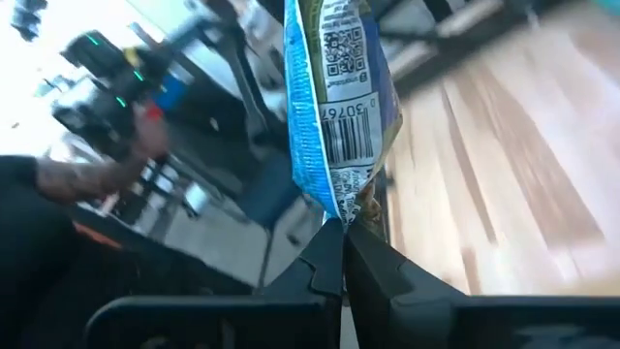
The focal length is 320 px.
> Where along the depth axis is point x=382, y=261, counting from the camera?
The depth is 0.07 metres.
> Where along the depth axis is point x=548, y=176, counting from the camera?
The depth is 0.36 metres.
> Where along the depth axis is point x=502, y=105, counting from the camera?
The depth is 0.47 metres.
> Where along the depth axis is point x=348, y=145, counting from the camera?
The depth is 0.10 metres.
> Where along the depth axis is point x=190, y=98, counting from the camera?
The depth is 1.62 metres.
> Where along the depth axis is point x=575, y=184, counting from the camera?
The depth is 0.34 metres.
